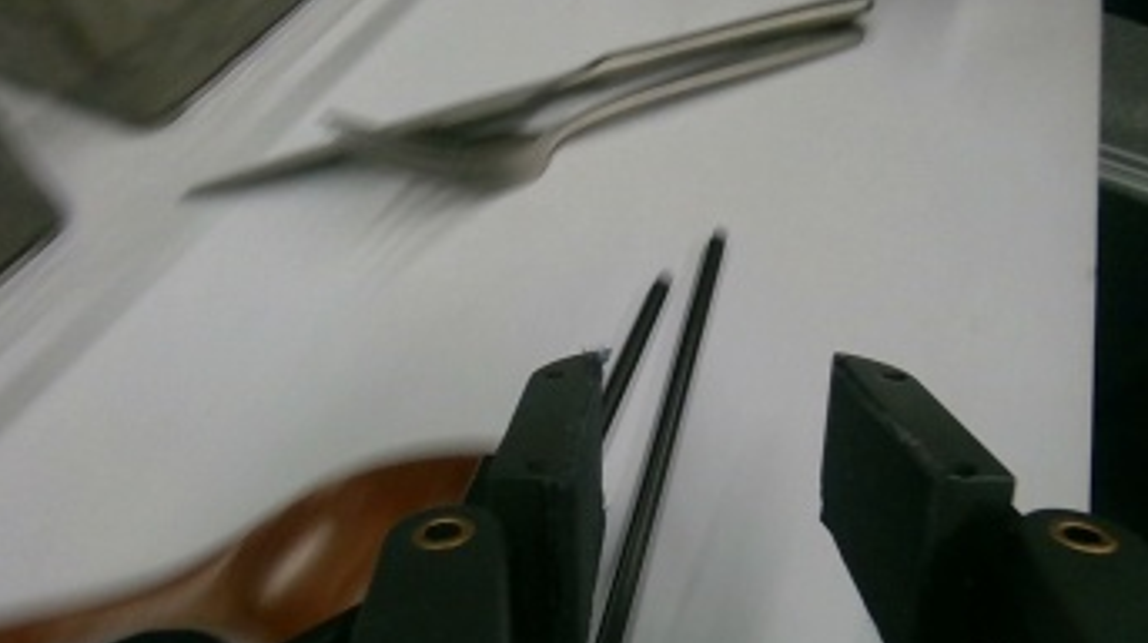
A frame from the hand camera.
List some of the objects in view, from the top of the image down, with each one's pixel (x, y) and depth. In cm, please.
silver fork: [483, 162], 20.6 cm
black chopstick: [637, 339], 18.3 cm

